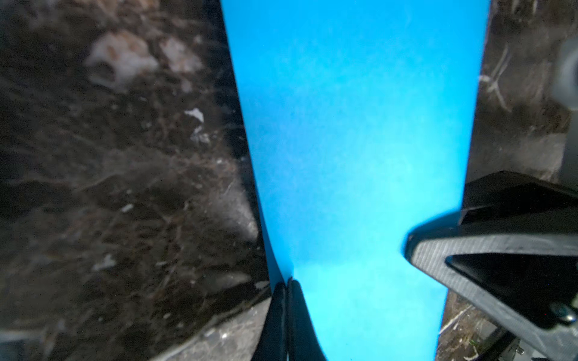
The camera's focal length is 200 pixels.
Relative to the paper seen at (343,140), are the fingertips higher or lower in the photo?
lower
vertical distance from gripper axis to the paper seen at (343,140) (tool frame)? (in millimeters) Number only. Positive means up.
+63
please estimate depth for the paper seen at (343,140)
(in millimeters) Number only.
81
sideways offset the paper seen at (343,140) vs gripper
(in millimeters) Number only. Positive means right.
+24
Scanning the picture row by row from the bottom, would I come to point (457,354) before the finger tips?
yes
